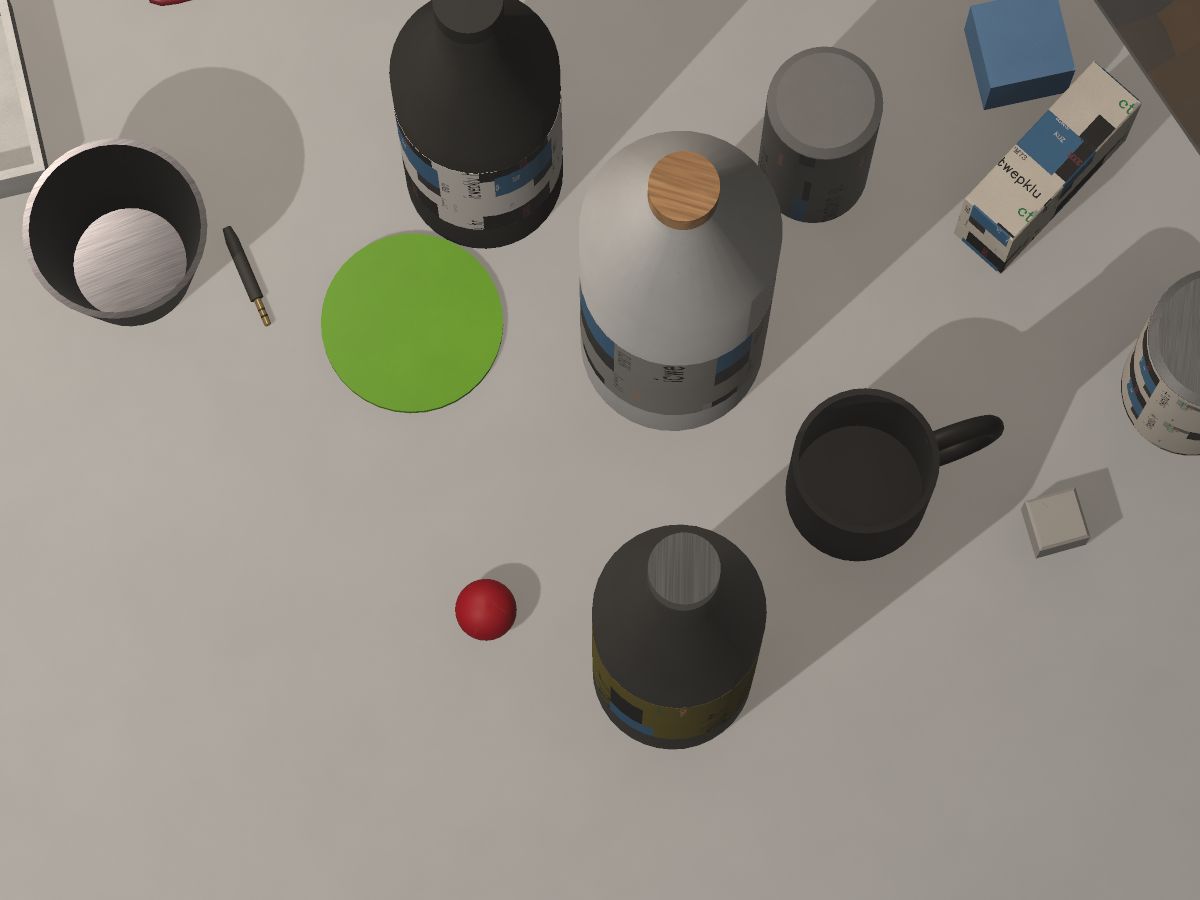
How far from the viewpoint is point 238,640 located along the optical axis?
2.242 m

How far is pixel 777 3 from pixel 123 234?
1.103 ft

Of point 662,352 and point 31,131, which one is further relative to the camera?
point 31,131

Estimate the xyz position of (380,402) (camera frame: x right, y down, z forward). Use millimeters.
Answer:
(-105, -23, 2259)

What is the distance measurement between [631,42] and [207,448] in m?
0.285

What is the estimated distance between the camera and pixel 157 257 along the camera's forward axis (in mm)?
2272

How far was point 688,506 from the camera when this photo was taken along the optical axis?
2.254 m

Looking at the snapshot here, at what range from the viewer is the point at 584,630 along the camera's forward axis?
7.359 feet

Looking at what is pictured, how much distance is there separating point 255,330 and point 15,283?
118 millimetres

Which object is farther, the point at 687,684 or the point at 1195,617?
the point at 1195,617

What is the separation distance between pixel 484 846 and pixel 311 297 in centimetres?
27.7

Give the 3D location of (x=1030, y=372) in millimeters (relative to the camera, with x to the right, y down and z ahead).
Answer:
(206, -37, 2266)

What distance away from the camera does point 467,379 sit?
2.261 meters

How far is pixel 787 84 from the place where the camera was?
215.4 cm

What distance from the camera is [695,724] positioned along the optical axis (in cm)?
214.9

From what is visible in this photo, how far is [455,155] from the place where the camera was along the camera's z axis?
210.2cm

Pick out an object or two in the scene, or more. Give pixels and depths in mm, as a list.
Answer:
- coaster (412, 323): 2266 mm
- mug (871, 470): 2253 mm
